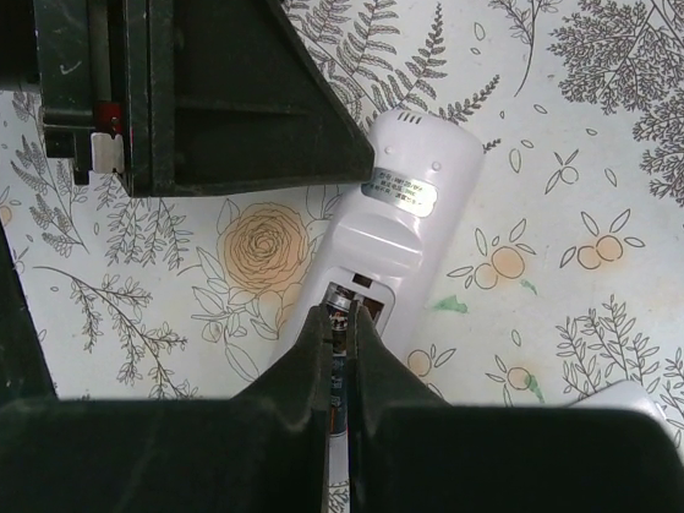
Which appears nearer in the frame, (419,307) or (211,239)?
(419,307)

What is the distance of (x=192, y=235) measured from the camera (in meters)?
0.211

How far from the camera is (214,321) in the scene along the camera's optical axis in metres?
0.202

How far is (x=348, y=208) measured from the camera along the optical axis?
179 mm

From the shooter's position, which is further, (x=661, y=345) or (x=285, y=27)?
(x=661, y=345)

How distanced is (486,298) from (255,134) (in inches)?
4.09

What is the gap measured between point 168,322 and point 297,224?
0.230 ft

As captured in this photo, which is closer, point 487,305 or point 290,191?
point 487,305

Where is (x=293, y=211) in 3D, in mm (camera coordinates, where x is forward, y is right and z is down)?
(204, -21, -19)

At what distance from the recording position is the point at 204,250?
0.686 feet

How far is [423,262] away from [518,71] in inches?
3.62

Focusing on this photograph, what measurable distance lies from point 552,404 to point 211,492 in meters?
0.167

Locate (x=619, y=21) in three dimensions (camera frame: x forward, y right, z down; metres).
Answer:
(0.190, 0.112, -0.094)

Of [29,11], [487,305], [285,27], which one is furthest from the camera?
[487,305]

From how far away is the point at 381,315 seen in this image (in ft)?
0.555

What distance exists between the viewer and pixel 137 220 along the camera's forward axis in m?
0.219

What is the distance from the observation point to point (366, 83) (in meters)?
0.208

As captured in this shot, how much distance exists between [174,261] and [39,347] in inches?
3.03

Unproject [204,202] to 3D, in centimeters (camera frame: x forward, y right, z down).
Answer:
(21.3, -6.1, -2.4)

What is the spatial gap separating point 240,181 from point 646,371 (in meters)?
0.151

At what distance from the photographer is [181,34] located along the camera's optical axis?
118 mm

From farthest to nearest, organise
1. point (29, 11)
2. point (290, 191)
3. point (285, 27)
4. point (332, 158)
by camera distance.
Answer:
point (290, 191) → point (332, 158) → point (285, 27) → point (29, 11)

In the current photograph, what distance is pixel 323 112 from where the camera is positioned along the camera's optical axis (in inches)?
6.03
